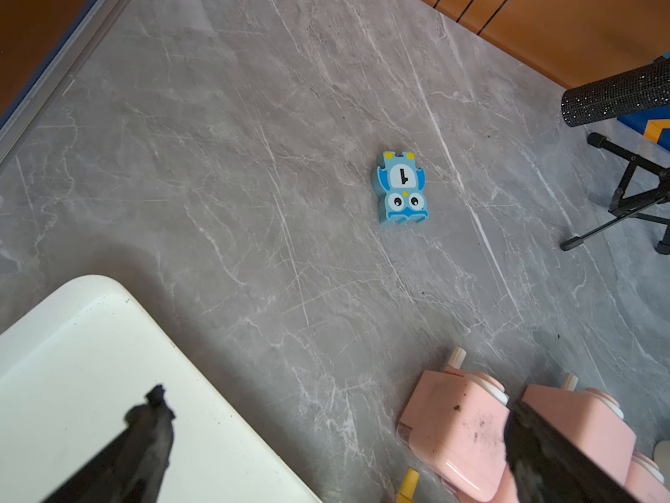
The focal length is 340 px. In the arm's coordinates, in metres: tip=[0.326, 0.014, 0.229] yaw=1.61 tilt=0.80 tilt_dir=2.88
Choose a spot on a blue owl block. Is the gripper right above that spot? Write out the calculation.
Blue owl block: at (398, 179)
Spot straight below the gripper: (270, 364)
Gap right in the picture ≈ 0.118 m
Gap up in the picture ≈ 0.166 m
Picture right, in the arm's axes = (cos(yaw), sin(yaw)) = (cos(1.61), sin(1.61)) = (-0.039, 0.999)
Picture up, in the arm's axes = (-sin(yaw), cos(yaw)) = (-0.999, -0.039)
Move = gap right · picture right + gap up · picture up = 0.118 · (-0.039, 0.999) + 0.166 · (-0.999, -0.039) = (-0.170, 0.111) m
New position = tip + move = (0.326, 0.014) + (-0.170, 0.111) = (0.156, 0.125) m
Distance to move = √((-0.170)² + 0.111²) = 0.203 m
Lined up (within 0.02 m)? 0.203 ≥ 0.02, so no
